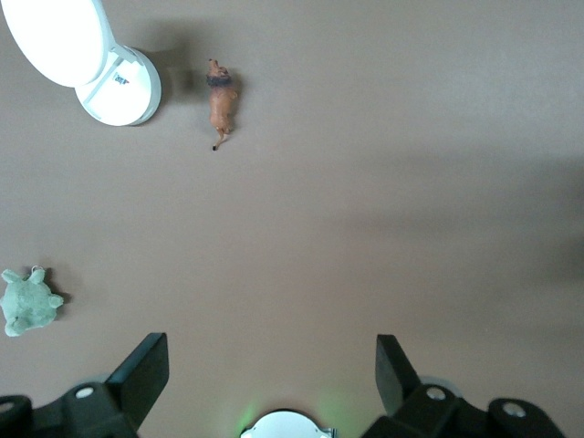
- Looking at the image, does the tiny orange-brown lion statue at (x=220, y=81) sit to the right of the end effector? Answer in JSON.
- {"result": false}
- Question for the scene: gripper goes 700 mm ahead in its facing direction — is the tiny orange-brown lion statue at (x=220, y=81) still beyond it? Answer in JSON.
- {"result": false}
